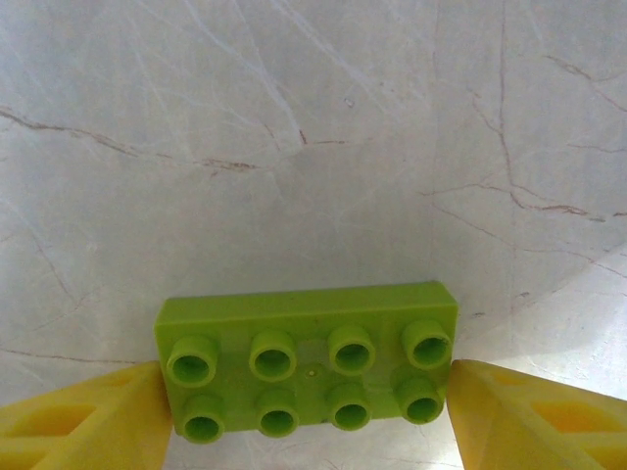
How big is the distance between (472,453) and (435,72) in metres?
0.078

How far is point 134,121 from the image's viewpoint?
2.76 inches

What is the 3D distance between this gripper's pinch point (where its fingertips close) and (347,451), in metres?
0.032

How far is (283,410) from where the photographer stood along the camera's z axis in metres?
0.088

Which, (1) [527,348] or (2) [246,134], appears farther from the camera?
(1) [527,348]

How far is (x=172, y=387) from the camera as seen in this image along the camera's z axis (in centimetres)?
8.3

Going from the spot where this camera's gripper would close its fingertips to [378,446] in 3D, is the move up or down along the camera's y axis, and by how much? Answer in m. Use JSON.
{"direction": "down", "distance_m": 0.024}

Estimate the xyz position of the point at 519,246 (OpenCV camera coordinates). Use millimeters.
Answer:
(48, 2, 87)

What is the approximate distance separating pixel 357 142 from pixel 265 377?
51mm

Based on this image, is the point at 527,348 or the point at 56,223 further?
the point at 527,348

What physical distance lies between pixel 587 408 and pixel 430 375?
1.16 inches

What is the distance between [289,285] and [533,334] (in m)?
0.064

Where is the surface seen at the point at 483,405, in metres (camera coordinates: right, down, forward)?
(0.035, 0.034, 0.076)

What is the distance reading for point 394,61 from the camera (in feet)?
0.229

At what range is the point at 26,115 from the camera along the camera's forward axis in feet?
0.224

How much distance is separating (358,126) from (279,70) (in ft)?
0.058

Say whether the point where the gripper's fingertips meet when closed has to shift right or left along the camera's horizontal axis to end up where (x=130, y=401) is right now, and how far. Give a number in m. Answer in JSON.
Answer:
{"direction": "left", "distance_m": 0.034}

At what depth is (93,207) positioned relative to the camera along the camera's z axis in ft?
0.248

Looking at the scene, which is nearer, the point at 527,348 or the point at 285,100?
the point at 285,100

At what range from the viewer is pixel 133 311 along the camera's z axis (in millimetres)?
85

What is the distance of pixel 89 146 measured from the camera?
0.233 feet

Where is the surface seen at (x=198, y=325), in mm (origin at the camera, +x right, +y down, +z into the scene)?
(-22, 18, 78)

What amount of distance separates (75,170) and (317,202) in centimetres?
4.7

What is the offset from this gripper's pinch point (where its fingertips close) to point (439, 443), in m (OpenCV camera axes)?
(0.037, 0.025, 0.017)

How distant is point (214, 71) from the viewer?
6.8cm
